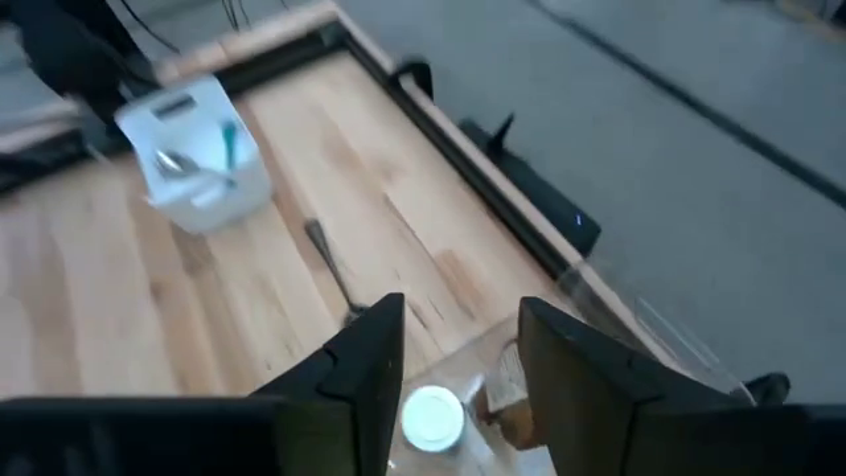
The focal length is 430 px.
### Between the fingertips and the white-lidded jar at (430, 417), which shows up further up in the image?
The fingertips

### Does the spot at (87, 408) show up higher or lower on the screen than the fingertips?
Lower

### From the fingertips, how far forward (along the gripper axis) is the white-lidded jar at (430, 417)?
Roughly 14.8 centimetres

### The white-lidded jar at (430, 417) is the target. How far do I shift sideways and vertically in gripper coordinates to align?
Left 0.7 centimetres; down 17.1 centimetres

